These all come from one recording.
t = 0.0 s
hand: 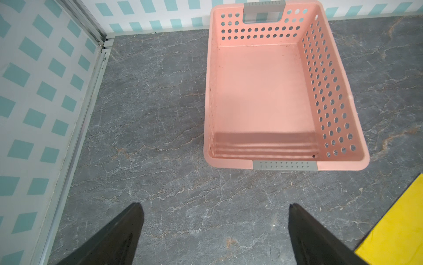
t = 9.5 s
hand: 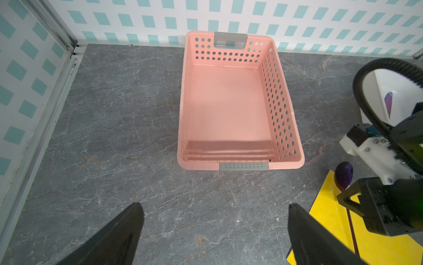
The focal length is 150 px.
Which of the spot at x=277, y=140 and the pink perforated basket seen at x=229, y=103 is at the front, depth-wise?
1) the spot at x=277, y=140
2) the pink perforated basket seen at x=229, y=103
1) the spot at x=277, y=140
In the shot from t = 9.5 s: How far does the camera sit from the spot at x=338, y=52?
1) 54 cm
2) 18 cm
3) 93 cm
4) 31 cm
1) 54 cm
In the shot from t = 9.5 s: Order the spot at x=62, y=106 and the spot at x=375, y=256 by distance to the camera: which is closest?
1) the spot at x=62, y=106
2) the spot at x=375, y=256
2) the spot at x=375, y=256
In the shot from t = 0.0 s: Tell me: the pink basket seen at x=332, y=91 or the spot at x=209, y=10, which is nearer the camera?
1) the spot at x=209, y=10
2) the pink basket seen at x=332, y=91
2) the pink basket seen at x=332, y=91
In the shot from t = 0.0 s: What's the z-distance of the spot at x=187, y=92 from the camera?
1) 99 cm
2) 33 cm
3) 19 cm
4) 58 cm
2) 33 cm
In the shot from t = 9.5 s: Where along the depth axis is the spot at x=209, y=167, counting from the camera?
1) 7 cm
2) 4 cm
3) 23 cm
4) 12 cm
3) 23 cm
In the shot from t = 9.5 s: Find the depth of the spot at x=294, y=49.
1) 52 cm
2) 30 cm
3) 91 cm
1) 52 cm
